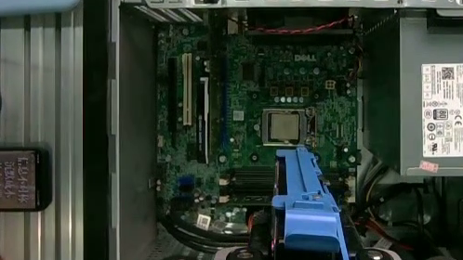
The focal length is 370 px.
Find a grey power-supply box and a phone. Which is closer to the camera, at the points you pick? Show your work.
Grey power-supply box: at (443, 107), depth: about 30.3 cm
Phone: at (11, 178), depth: about 45.2 cm
Depths: 30.3 < 45.2
Answer: grey power-supply box
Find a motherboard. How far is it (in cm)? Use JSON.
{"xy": [261, 99], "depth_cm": 44.4}
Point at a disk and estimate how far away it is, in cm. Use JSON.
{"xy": [305, 214], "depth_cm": 12.5}
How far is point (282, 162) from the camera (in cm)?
21.9
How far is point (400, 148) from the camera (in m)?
0.304
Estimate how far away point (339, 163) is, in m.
0.444
